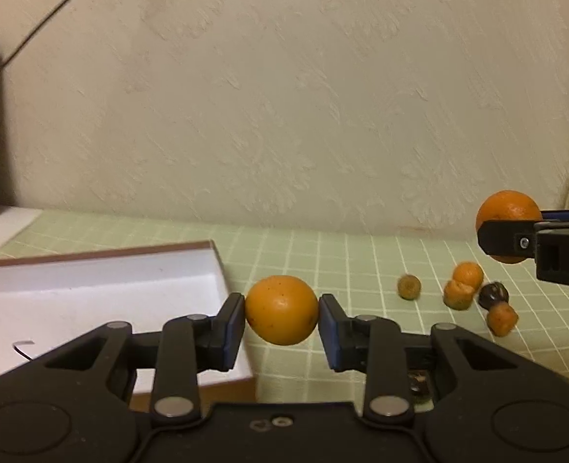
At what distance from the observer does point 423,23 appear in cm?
41.9

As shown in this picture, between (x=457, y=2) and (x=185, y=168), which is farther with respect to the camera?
(x=185, y=168)

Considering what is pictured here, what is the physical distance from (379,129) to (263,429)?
48.9cm

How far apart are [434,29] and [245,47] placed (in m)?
0.268

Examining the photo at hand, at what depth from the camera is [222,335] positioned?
111 millimetres

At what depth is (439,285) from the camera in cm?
41.5

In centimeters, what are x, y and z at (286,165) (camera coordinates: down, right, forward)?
(-9.6, 0.2, 53.0)

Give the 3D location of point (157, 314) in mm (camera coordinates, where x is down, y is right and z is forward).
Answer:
(86, -129, 353)

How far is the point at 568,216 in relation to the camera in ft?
0.534

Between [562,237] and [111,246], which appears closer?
[562,237]

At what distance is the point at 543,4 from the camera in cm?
36.7

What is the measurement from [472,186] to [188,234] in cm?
43.1

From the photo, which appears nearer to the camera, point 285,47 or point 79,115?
point 285,47

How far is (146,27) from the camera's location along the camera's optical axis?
1.506 ft

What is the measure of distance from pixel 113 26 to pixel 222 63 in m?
0.199

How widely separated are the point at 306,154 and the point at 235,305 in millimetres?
412

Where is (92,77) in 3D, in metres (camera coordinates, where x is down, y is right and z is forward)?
(-0.247, -0.314, 0.498)

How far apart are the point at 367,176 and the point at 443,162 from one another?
4.68 inches

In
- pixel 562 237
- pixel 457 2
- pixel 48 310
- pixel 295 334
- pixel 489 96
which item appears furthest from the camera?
pixel 489 96

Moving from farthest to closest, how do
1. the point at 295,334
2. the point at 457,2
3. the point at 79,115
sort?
1. the point at 79,115
2. the point at 457,2
3. the point at 295,334

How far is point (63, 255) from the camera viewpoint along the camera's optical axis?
1.196 feet

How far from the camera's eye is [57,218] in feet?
1.765

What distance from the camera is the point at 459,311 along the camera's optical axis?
1.201 ft
